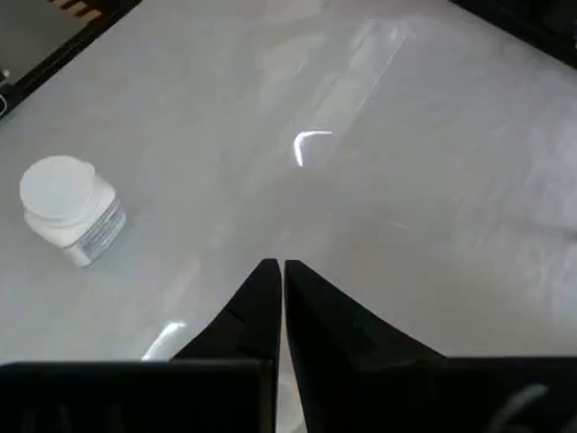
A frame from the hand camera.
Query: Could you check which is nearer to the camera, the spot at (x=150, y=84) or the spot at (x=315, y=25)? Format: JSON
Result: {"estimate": "spot at (x=150, y=84)"}
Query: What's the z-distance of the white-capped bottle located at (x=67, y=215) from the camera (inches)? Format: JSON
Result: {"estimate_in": 7.9}
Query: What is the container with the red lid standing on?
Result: The container's lid is white, not red, and it is on a shiny grey surface.
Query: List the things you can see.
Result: White container, shiny grey surface, black gripper fingers
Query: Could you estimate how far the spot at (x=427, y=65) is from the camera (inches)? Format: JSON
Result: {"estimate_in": 16.2}
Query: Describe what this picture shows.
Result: A view past a black gripper shows a small white container with a label on a glossy grey surface with dark edges at the upper corners.
